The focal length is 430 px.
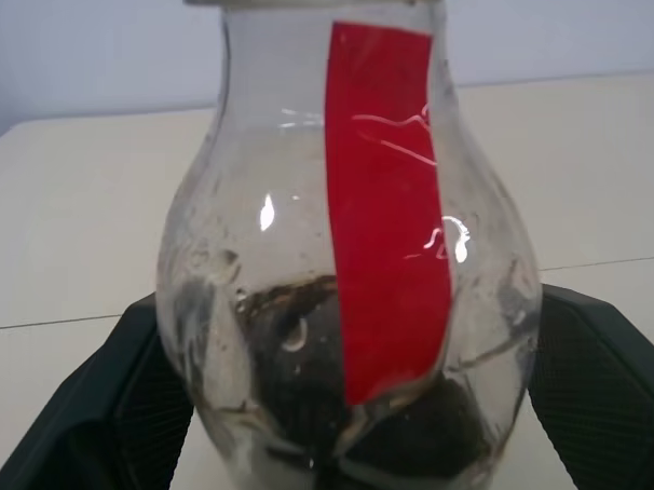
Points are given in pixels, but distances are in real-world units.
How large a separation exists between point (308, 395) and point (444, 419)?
18mm

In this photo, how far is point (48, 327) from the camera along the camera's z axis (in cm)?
19.3

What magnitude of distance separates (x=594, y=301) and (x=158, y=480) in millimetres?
79

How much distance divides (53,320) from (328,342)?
0.194 m

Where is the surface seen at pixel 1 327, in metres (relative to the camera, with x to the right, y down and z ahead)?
(-0.153, 0.039, 0.193)

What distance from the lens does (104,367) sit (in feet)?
0.199

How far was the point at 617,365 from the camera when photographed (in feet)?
0.208

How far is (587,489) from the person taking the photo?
0.067 metres

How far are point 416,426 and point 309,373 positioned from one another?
0.050 feet

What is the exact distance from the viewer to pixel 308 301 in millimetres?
61

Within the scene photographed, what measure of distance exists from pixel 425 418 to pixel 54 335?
19.4cm

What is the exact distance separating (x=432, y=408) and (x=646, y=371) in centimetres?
3.4

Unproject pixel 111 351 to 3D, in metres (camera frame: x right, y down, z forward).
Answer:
(-0.033, 0.016, 0.064)

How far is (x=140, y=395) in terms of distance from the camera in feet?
0.202

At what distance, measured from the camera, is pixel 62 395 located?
0.190ft

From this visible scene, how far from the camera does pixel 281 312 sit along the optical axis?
6.0 centimetres

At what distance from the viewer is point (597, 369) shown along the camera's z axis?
0.220ft

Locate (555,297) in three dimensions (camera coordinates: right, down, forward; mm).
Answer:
(41, 9, 75)
